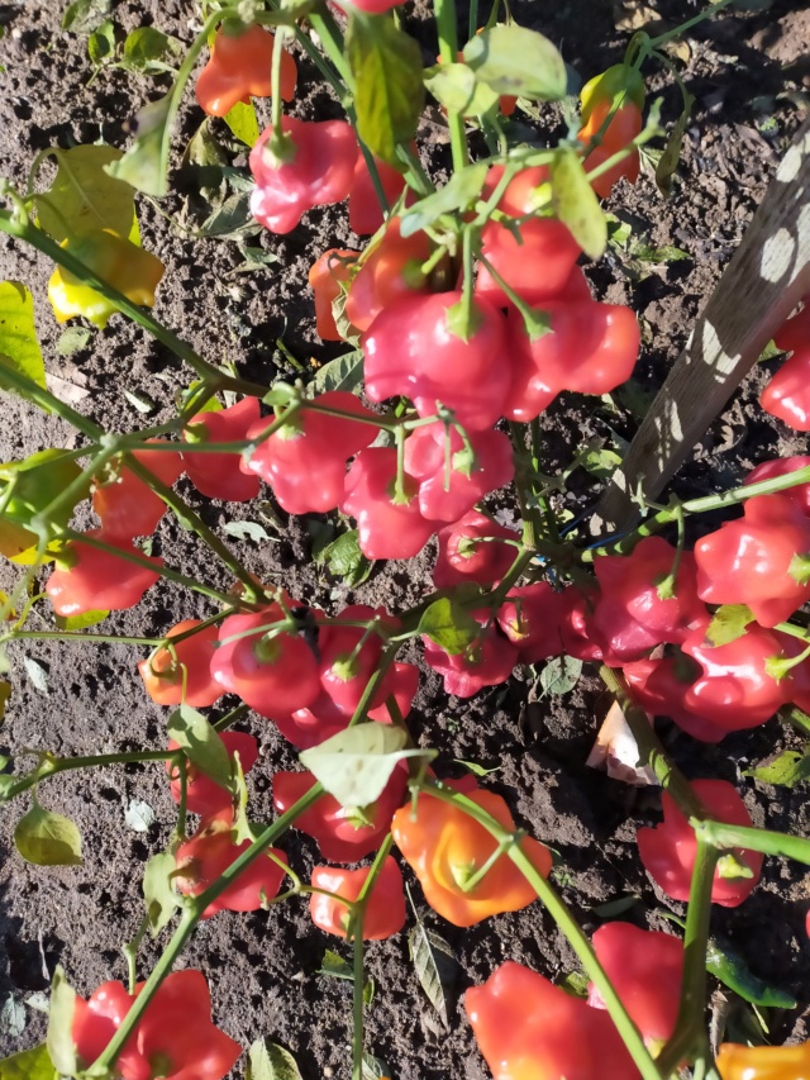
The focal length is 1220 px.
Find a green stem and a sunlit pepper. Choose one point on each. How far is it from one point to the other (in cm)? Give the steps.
Green stem: at (190, 926), depth ≈ 38.5 cm
Sunlit pepper: at (110, 270), depth ≈ 43.8 cm
Gap across the image ≈ 22.1 cm
Depth gap = 43.8 - 38.5 = 5.3 cm
Total distance = √(gap across the image² + depth gap²) = √(22.1² + 5.3²) = 22.7 cm
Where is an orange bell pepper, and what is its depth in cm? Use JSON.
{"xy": [463, 856], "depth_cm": 44.2}
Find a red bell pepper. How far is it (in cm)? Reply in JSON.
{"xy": [682, 846], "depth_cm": 49.1}
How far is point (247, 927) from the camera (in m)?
0.678
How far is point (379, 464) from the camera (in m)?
0.439
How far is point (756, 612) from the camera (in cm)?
46.7
